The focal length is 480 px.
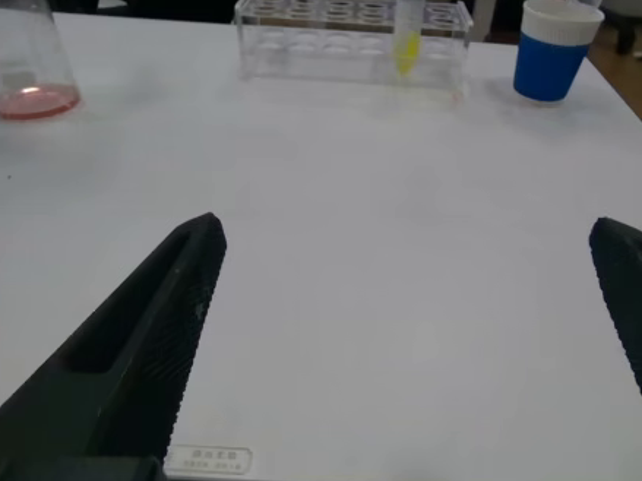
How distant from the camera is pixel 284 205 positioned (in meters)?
0.37

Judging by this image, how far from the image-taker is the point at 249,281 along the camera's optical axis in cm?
30.8

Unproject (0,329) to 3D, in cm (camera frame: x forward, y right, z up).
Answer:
(28.2, -17.7, -5.0)

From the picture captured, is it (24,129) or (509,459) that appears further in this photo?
(24,129)

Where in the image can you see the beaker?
(10,50)

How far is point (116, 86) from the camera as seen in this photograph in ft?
1.67

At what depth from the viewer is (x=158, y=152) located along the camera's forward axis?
0.42m

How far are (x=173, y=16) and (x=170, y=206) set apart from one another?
0.97 metres

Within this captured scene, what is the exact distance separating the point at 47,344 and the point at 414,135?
330mm

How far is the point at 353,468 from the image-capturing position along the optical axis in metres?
0.22

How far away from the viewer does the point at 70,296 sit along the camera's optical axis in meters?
0.30

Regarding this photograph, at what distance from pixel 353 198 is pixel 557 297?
0.17 m

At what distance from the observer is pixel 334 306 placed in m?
0.29

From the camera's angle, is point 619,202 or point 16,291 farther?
point 619,202

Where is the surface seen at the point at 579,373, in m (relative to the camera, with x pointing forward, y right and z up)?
(0.252, 0.146, -0.075)

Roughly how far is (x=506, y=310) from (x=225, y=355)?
170mm

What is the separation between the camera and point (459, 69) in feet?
1.66

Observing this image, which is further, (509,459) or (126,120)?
(126,120)
